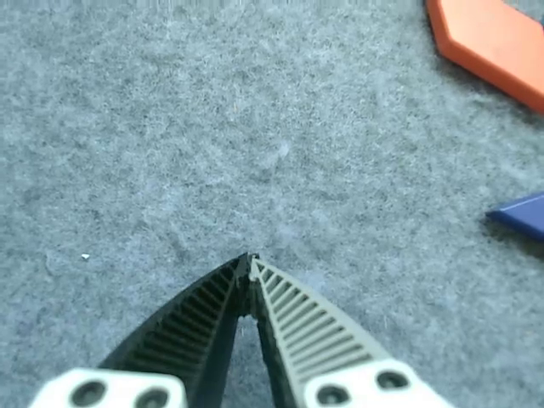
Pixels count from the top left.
The z-distance from the camera to the spot at pixel x=121, y=174 is 14.7 cm.
The distance from the camera to the spot at pixel x=524, y=195 is 13.9 cm.
Relative to the camera, the spot at pixel x=401, y=95 sits at a depth of 14.8 cm.
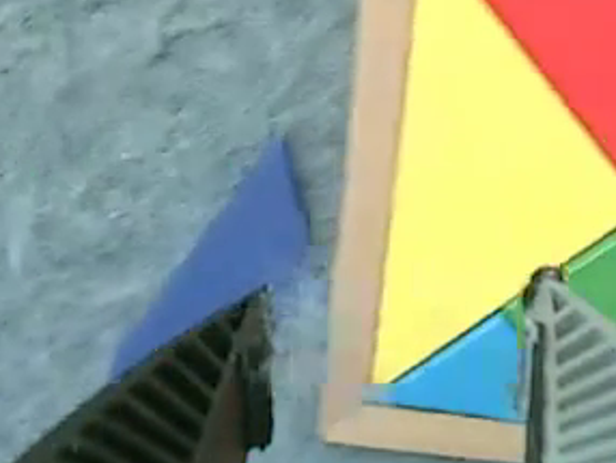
The z-distance from the camera to the spot at pixel x=162, y=315 is 20.9 cm.
The distance from the camera to the spot at pixel x=561, y=395 is 10.4 cm.
Relative to the camera, the spot at pixel x=283, y=259 sits at a depth of 20.5 cm.
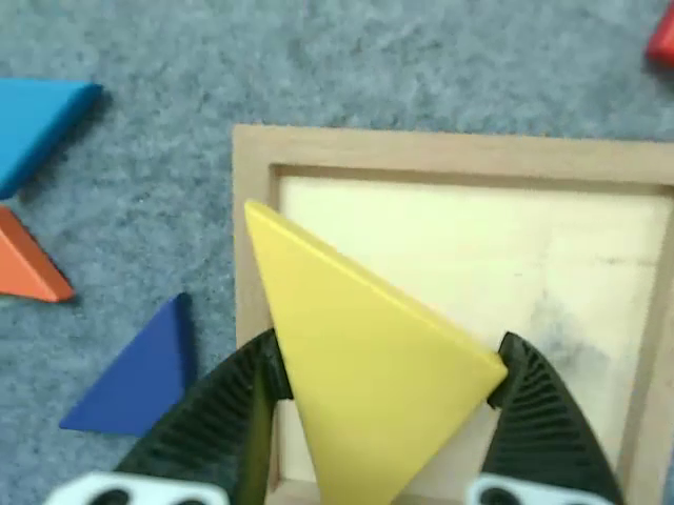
The z-distance from the camera to the spot at pixel x=623, y=302 is 12.4 cm.
The distance from the camera to the spot at pixel x=135, y=308 is 15.2 cm.
Relative to the camera, the spot at pixel x=37, y=411 sits at a depth of 16.9 cm.
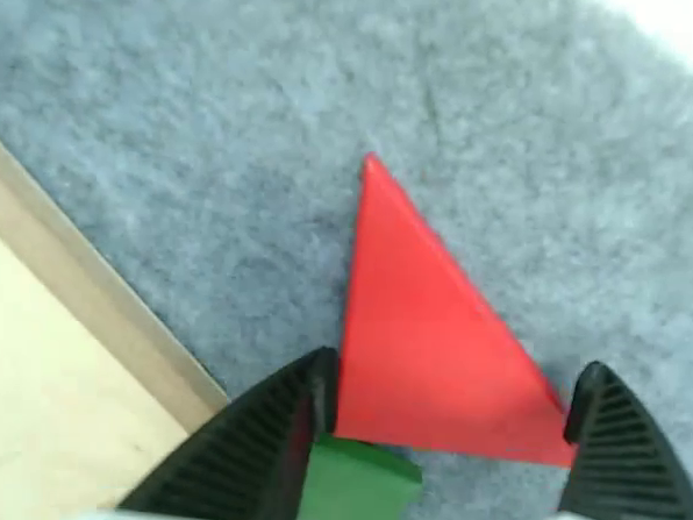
The z-distance from the camera to the spot at pixel x=556, y=199 is 10.7 cm.
The distance from the camera to the spot at pixel x=469, y=137 is 10.3 cm.
Relative to the camera, the spot at pixel x=508, y=12 sits at a depth of 9.4 cm.
